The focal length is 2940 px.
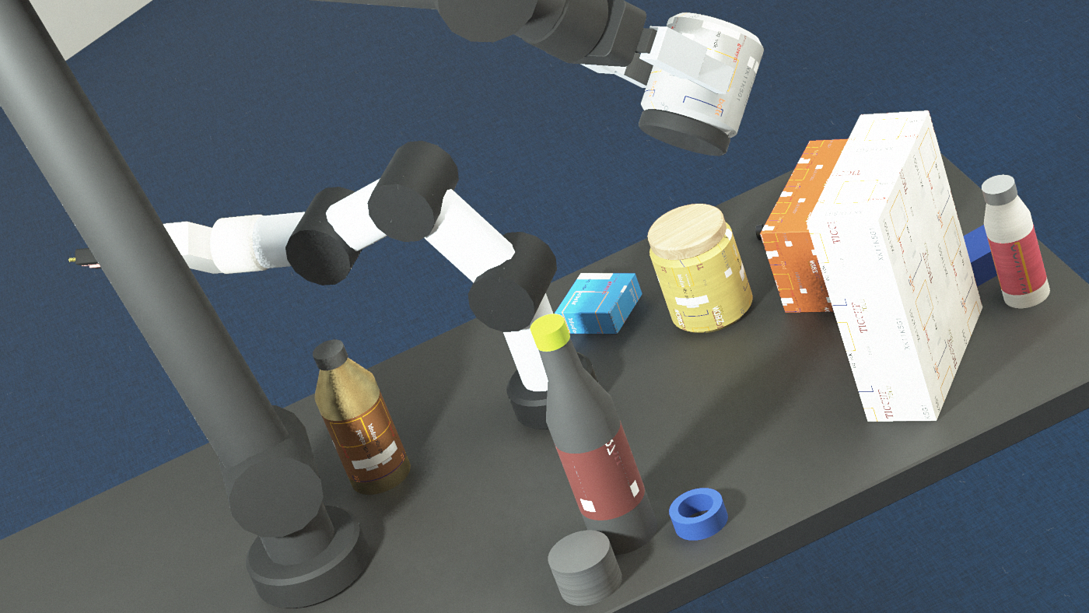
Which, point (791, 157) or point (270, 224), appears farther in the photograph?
point (791, 157)

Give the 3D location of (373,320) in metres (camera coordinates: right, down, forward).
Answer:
(-0.245, 0.020, 4.218)

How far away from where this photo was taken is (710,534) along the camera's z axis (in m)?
2.552

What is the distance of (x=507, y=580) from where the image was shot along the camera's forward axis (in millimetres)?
2590

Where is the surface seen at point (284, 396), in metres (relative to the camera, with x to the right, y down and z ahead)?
(-0.365, 0.126, 4.124)

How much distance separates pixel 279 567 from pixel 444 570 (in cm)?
15.0

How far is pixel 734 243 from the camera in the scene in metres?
2.790

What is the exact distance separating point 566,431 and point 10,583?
0.643 meters

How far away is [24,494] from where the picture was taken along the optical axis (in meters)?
4.121

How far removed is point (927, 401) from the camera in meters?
2.578

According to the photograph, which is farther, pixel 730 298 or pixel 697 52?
pixel 730 298

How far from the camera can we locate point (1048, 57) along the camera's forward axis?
4.242 meters

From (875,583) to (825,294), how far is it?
73.1cm

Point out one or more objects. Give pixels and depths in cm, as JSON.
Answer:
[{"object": "box", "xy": [600, 302], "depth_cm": 286.1}, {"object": "bottle", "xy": [1013, 244], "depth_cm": 264.9}]

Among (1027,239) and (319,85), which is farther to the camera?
(319,85)

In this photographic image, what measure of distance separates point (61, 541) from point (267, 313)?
1483 millimetres

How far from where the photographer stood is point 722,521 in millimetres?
2556

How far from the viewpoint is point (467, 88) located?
185.40 inches
